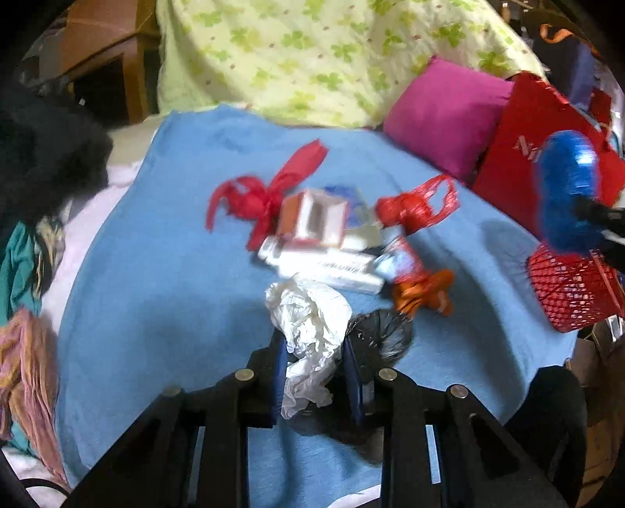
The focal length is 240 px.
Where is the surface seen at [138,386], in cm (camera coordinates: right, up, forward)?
(-16.6, -11.4, 16.4)

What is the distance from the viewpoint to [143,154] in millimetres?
467

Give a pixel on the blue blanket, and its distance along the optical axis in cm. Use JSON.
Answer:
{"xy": [156, 274], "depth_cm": 25.0}

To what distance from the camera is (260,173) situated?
16.77 inches

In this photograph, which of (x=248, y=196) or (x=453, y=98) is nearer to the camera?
(x=248, y=196)

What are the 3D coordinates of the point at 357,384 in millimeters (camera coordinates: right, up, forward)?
(16, -40, 75)

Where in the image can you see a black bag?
[383,332]

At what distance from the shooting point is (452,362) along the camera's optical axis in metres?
0.20

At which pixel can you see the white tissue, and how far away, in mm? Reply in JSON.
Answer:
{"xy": [309, 317], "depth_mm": 116}

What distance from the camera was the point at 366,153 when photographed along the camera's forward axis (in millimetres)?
522

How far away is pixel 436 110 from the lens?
1.499 feet

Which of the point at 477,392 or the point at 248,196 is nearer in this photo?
the point at 477,392

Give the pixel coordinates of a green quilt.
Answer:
(313, 51)

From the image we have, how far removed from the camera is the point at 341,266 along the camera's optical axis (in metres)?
0.24

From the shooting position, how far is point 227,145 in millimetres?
513

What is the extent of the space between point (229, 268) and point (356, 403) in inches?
8.97

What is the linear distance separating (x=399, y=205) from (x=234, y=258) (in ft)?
0.72

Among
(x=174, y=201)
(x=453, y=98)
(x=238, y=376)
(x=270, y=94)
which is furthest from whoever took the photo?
(x=270, y=94)

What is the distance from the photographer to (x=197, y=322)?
21.6 centimetres

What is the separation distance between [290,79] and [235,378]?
3.229ft

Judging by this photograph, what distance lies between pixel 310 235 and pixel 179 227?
0.694 ft
